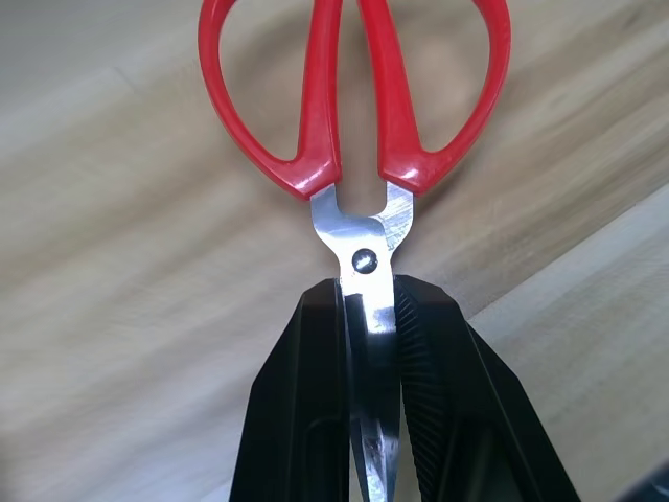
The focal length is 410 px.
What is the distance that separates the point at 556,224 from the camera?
118 mm

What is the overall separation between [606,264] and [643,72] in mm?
67

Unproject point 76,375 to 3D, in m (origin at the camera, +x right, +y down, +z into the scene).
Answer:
(-0.073, 0.035, 0.115)

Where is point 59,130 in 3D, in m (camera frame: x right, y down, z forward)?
(-0.097, -0.043, 0.143)

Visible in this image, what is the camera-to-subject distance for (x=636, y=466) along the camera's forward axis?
0.10 m

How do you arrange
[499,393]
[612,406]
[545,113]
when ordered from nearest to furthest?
1. [499,393]
2. [612,406]
3. [545,113]

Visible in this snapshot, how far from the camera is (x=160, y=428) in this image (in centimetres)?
10.9

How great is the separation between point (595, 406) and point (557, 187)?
61 mm

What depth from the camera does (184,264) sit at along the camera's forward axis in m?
0.12

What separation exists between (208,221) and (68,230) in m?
0.05

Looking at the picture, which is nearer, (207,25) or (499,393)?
(499,393)

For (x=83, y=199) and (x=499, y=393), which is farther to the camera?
(x=83, y=199)

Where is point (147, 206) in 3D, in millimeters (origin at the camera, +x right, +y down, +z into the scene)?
(-59, -15, 130)

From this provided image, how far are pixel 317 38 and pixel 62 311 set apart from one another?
0.351 feet

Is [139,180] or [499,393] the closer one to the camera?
[499,393]

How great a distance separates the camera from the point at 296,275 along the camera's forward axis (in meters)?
0.12

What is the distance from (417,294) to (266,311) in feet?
0.16

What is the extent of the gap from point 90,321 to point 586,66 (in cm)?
17.3

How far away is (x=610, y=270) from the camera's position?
4.50 inches

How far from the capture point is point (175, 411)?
0.362 feet

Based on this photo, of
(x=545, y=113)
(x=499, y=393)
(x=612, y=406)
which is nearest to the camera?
(x=499, y=393)

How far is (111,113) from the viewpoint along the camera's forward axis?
0.14m

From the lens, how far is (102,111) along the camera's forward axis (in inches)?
5.68
